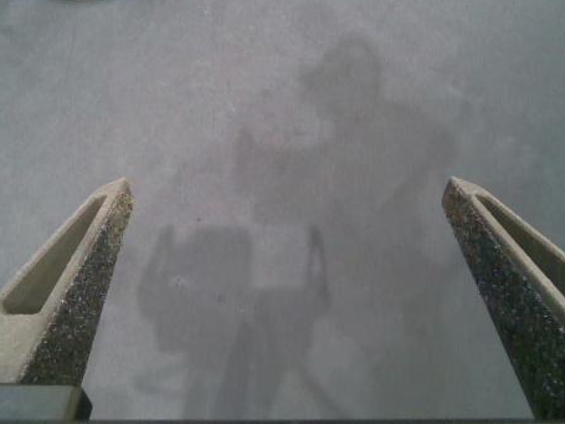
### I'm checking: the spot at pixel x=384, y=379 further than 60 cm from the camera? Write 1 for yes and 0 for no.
0

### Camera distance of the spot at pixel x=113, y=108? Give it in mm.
275

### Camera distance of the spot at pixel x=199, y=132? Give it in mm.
283

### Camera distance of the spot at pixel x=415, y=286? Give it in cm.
29.9

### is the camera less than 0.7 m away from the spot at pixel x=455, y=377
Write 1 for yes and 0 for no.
1

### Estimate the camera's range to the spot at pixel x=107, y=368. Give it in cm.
26.8

